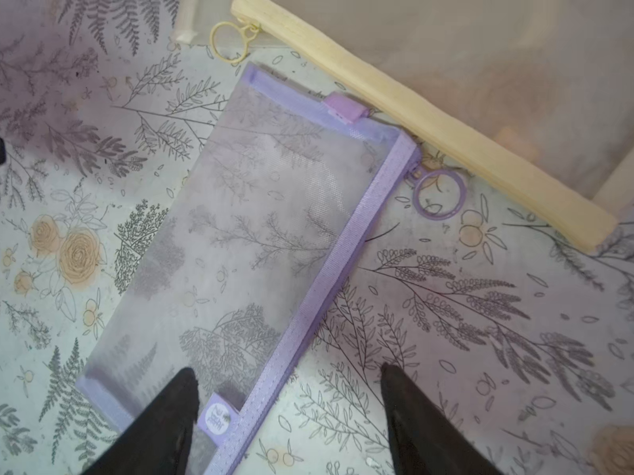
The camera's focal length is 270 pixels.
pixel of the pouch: (x=261, y=246)
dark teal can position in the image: dark teal can not visible
